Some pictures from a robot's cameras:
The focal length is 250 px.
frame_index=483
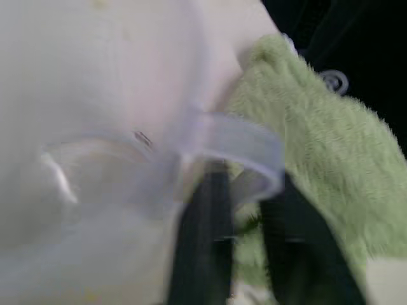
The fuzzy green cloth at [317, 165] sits 142mm from the camera.
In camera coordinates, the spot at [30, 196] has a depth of 131mm.
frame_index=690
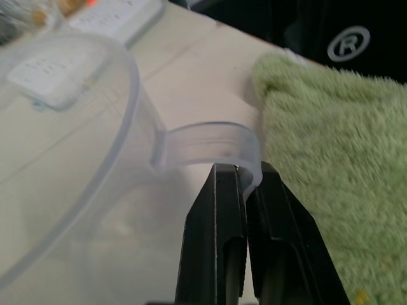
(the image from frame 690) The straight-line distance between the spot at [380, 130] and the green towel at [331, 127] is 19mm.
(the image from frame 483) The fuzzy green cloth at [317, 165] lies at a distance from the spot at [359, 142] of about 33mm.
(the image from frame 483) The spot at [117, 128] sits 165mm from the camera.
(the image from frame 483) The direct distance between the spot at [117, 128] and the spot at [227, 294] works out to 129mm.
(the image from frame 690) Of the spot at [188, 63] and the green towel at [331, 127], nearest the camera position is the green towel at [331, 127].
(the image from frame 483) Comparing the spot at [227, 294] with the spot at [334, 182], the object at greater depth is the spot at [334, 182].
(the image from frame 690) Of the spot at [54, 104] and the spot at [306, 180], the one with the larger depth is the spot at [54, 104].
